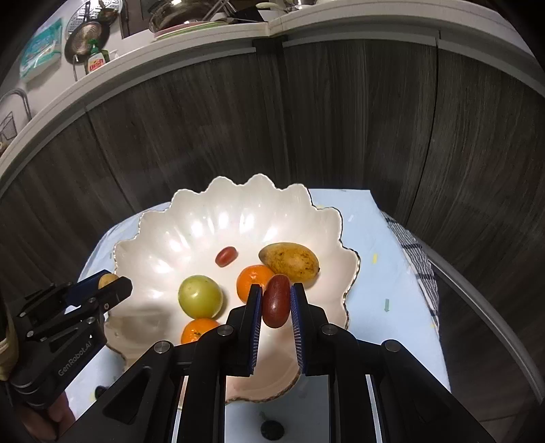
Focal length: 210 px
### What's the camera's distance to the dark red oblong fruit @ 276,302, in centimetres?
11.8 centimetres

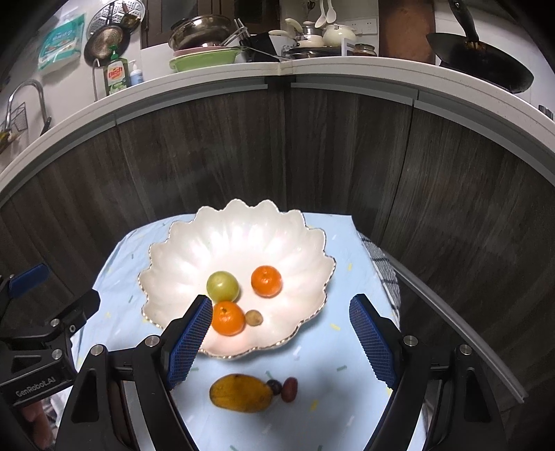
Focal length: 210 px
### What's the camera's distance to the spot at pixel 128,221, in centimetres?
47.6 centimetres

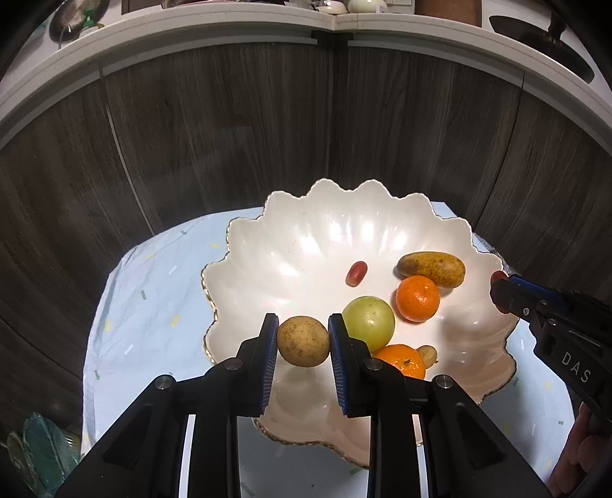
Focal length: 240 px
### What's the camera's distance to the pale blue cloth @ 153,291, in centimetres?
24.1 centimetres

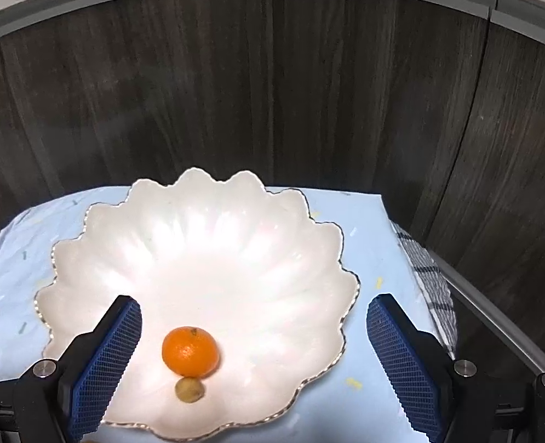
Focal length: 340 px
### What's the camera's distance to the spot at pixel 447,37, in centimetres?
28.6 centimetres

